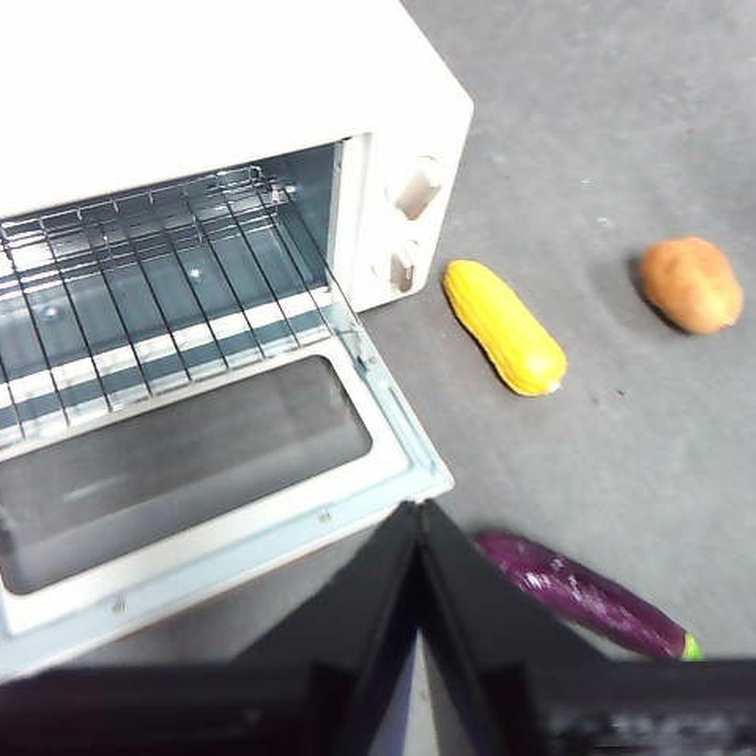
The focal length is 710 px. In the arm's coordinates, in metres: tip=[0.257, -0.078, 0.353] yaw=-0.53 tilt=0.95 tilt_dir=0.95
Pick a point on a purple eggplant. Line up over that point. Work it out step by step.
Purple eggplant: pixel (578, 591)
Going straight down, the gripper lands: below the picture
Gap right in the picture ~ 0.139 m
Gap up in the picture ~ 0.093 m
Picture right, in the arm's axes = (cos(yaw), sin(yaw)) = (cos(-0.53), sin(-0.53)) = (0.863, -0.506)
Picture up, in the arm's axes = (-sin(yaw), cos(yaw)) = (0.506, 0.863)
Move = gap right * picture right + gap up * picture up = 0.139 * (0.863, -0.506) + 0.093 * (0.506, 0.863) = (0.167, 0.010) m
Goal = tip + move = (0.257, -0.078) + (0.167, 0.010) = (0.424, -0.068) m
Distance to move = sqrt(0.167**2 + 0.010**2) = 0.167 m
Already lined up (within 0.02 m)? 0.167 >= 0.02, so no
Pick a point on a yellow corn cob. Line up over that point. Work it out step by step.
Yellow corn cob: pixel (506, 326)
Going straight down, the gripper lands: below the picture
Gap right in the picture ~ 0.106 m
Gap up in the picture ~ 0.287 m
Picture right, in the arm's axes = (cos(yaw), sin(yaw)) = (cos(-0.53), sin(-0.53)) = (0.863, -0.506)
Picture up, in the arm's axes = (-sin(yaw), cos(yaw)) = (0.506, 0.863)
Move = gap right * picture right + gap up * picture up = 0.106 * (0.863, -0.506) + 0.287 * (0.506, 0.863) = (0.237, 0.194) m
Goal = tip + move = (0.257, -0.078) + (0.237, 0.194) = (0.494, 0.116) m
Distance to move = sqrt(0.237**2 + 0.194**2) = 0.306 m
Already lined up (within 0.02 m)? 0.306 >= 0.02, so no
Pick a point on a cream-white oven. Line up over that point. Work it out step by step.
Cream-white oven: pixel (137, 77)
Going straight down, the gripper lands: below the picture
Gap right in the picture ~ -0.130 m
Gap up in the picture ~ 0.293 m
Picture right, in the arm's axes = (cos(yaw), sin(yaw)) = (cos(-0.53), sin(-0.53)) = (0.863, -0.506)
Picture up, in the arm's axes = (-sin(yaw), cos(yaw)) = (0.506, 0.863)
Move = gap right * picture right + gap up * picture up = -0.130 * (0.863, -0.506) + 0.293 * (0.506, 0.863) = (0.036, 0.319) m
Goal = tip + move = (0.257, -0.078) + (0.036, 0.319) = (0.293, 0.241) m
Distance to move = sqrt(0.036**2 + 0.319**2) = 0.321 m
Already lined up (within 0.02 m)? 0.321 >= 0.02, so no
